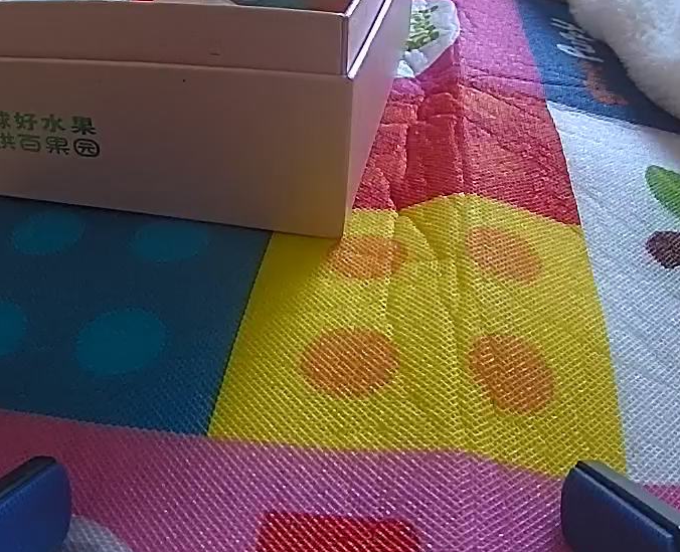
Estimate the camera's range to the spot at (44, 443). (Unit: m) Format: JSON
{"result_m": 0.150}
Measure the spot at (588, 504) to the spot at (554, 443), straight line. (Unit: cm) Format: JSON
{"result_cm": 3.4}
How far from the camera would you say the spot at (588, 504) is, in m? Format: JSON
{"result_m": 0.122}
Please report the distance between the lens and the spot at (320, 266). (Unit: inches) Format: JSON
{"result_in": 8.0}
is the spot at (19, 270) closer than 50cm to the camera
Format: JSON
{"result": true}
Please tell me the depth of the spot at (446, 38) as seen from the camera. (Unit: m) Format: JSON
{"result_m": 0.358}
